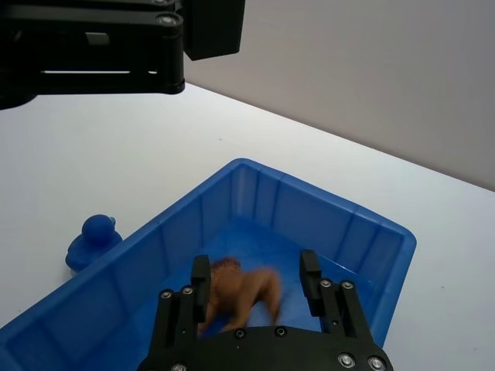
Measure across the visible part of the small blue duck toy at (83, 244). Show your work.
Real size ≈ 5.3 cm
Edge pixels: (66, 258), (115, 221)
Apparent size = √((115 - 66)² + (258 - 221)²) = 61 px
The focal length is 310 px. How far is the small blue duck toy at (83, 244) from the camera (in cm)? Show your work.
Distance from the camera = focal length · real size / apparent size = 310 · 5.3 / 61 = 26.9 cm
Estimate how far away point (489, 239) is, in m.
0.354
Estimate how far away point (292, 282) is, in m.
0.284
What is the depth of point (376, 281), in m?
0.273
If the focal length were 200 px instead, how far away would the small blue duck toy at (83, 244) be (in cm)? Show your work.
Distance from the camera = focal length · real size / apparent size = 200 · 5.3 / 61 = 17.4 cm
